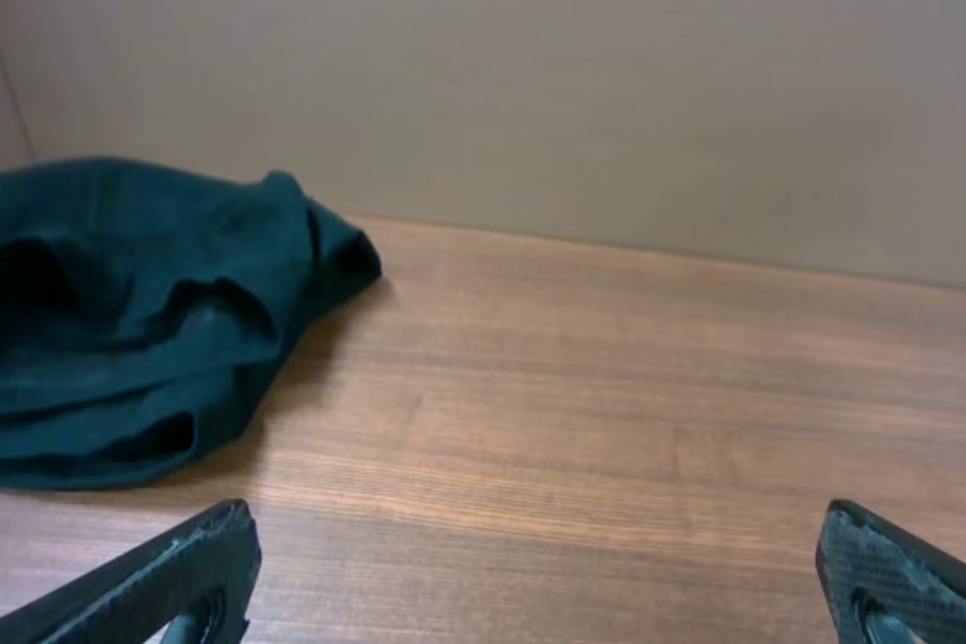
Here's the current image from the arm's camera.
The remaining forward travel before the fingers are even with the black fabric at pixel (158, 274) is 28.9 centimetres.
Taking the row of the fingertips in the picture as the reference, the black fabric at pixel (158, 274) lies above it.
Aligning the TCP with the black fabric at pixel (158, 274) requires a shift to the left.
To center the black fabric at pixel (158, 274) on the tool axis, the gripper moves 25.8 centimetres left and 6.8 centimetres down.
